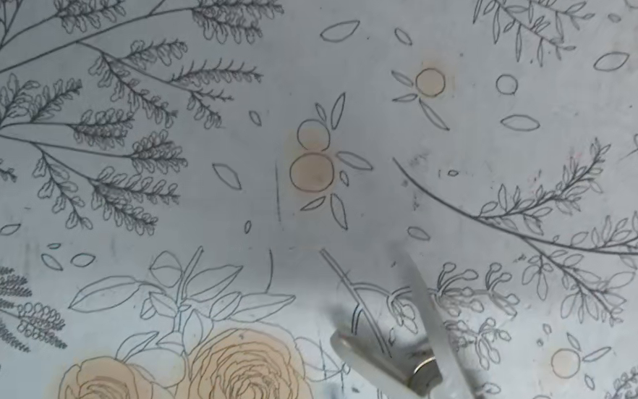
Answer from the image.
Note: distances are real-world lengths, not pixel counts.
Q: Measure the straight-line distance from the spot at pixel 257,17 to the spot at pixel 512,192.
A: Roughly 86mm.
Q: Between the spot at pixel 565,102 and the spot at pixel 409,279, how far is it?
A: Roughly 66mm.
Q: Depth to the spot at pixel 498,267, please.
A: Roughly 137mm.
Q: Could you tell me how far apart the spot at pixel 548,124 and the spot at pixel 144,37 really are?
A: Roughly 116mm.
Q: i need the depth for the spot at pixel 548,124
A: Roughly 130mm.
